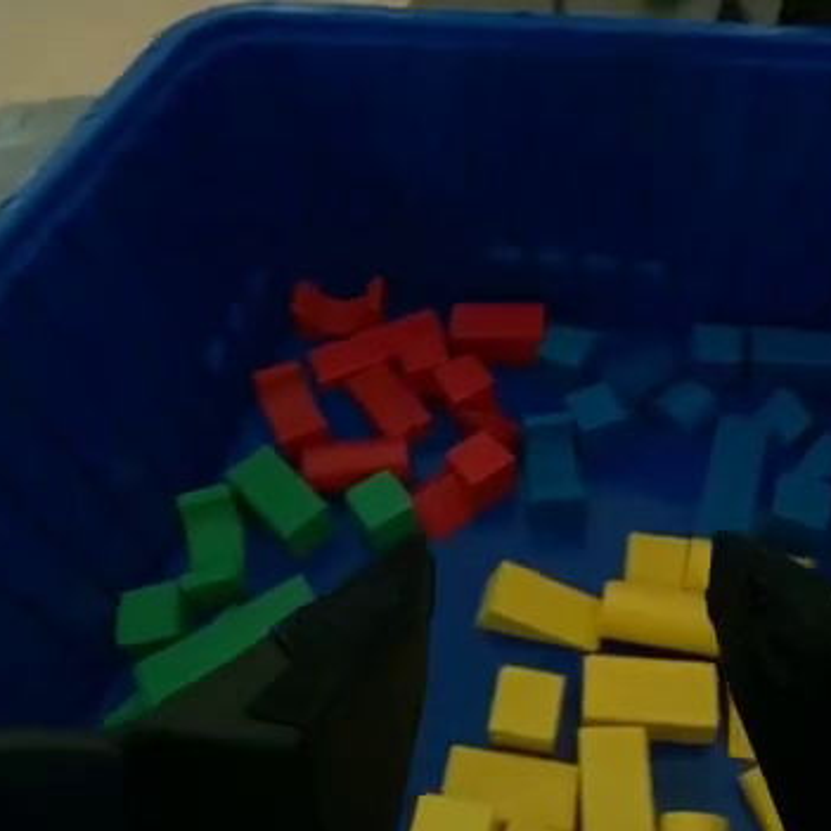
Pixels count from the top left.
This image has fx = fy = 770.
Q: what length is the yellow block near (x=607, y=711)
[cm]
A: 6.0 centimeters.
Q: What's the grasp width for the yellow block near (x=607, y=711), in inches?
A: 1.3 inches.
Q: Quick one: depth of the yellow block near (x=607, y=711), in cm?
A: 34.6 centimeters.
